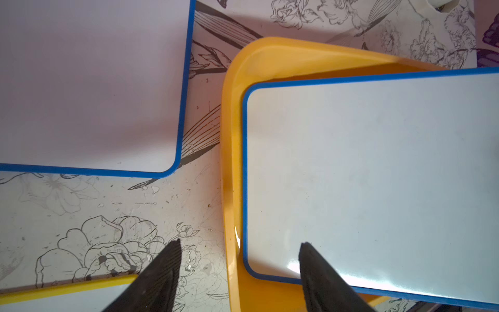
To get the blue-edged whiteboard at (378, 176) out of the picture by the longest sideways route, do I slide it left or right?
left

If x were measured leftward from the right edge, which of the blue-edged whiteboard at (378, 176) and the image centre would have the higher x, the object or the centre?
the centre

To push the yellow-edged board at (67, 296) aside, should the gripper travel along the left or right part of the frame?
left

